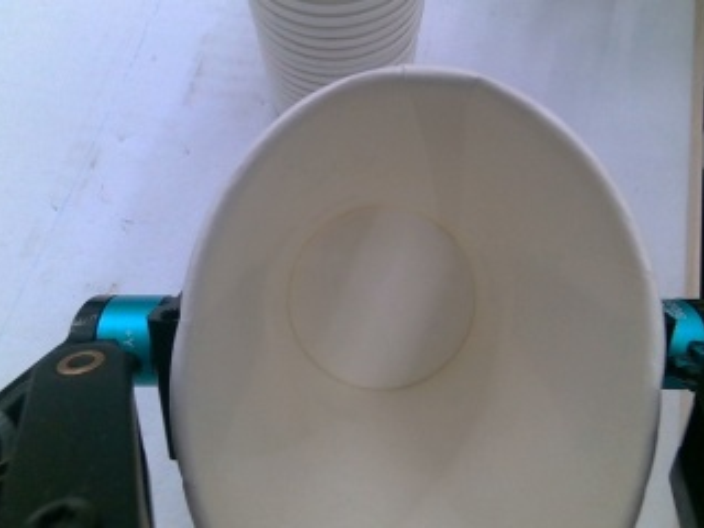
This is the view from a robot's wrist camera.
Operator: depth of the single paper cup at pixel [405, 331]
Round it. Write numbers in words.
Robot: Twelve centimetres
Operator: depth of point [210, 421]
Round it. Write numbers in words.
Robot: Eight centimetres
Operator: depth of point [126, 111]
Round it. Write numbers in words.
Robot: Twenty-six centimetres
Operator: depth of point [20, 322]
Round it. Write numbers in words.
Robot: Twenty-two centimetres
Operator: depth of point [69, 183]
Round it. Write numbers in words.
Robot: Twenty-four centimetres
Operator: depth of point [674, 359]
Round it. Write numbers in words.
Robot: Eight centimetres
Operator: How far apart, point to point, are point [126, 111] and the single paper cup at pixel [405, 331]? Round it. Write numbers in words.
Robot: Twenty-two centimetres
